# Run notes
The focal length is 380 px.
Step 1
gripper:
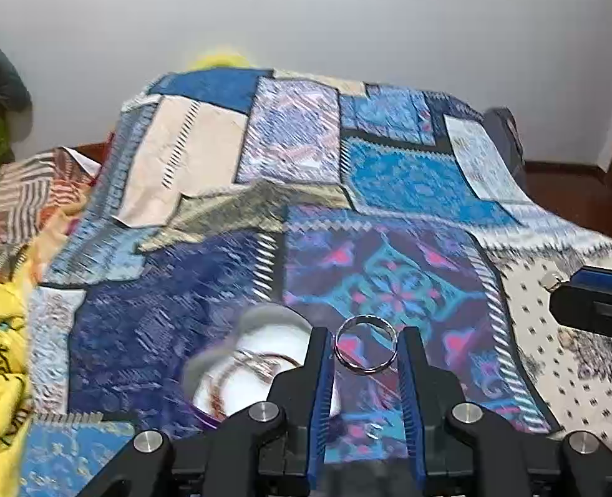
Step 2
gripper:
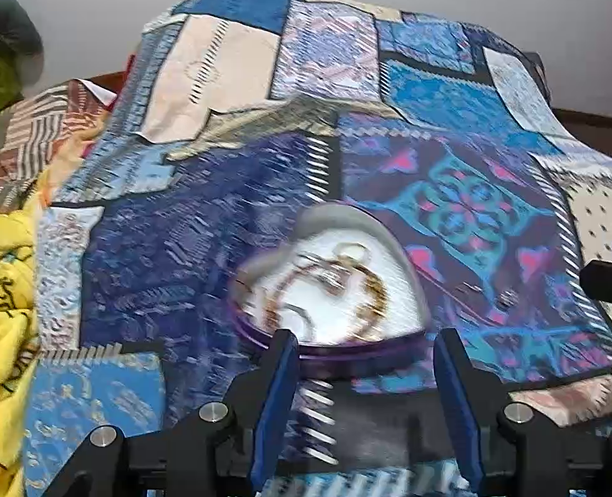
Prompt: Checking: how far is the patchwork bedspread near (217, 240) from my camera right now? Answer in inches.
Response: 9 in

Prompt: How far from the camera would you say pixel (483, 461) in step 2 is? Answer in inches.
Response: 2 in

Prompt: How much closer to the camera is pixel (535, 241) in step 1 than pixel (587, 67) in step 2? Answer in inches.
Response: 38 in

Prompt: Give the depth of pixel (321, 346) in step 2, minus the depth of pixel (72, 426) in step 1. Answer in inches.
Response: -3 in

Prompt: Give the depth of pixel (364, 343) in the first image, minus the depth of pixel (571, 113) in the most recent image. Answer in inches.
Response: -51 in

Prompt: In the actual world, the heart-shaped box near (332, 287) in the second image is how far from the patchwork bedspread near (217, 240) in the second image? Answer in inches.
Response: 3 in

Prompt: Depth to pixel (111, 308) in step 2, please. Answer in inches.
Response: 10 in

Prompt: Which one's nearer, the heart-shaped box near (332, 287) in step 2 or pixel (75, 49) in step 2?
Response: The heart-shaped box near (332, 287) in step 2

